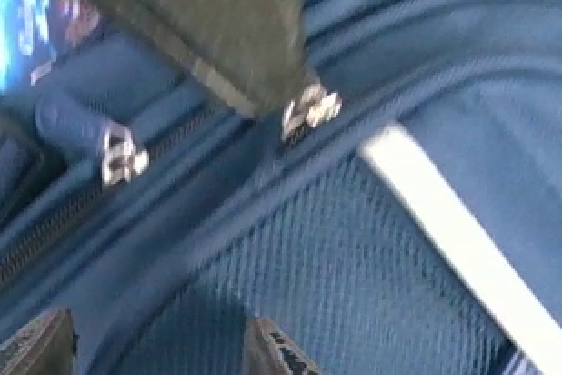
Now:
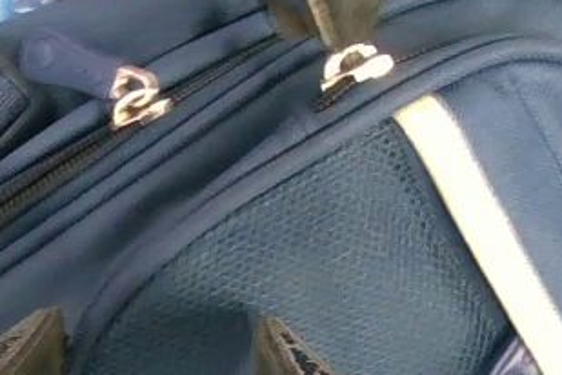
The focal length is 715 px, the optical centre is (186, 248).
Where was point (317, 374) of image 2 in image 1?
on the gripper
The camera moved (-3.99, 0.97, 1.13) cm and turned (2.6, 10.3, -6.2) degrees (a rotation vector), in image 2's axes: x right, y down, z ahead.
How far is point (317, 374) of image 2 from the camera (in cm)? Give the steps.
In image 1: it moves with the camera, so can't triangulate
Estimated depth: about 10.9 cm
